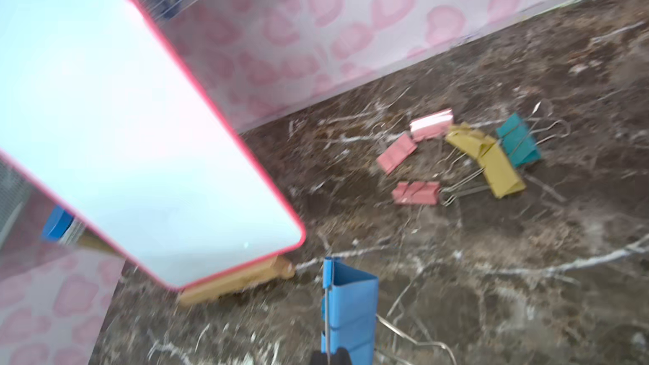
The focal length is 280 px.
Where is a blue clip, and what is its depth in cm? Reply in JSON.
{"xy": [520, 146], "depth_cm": 29.9}
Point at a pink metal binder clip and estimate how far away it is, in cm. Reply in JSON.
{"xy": [431, 127], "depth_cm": 36.7}
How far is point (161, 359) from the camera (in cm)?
49.6
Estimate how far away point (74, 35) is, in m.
0.248
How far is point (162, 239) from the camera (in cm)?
39.4
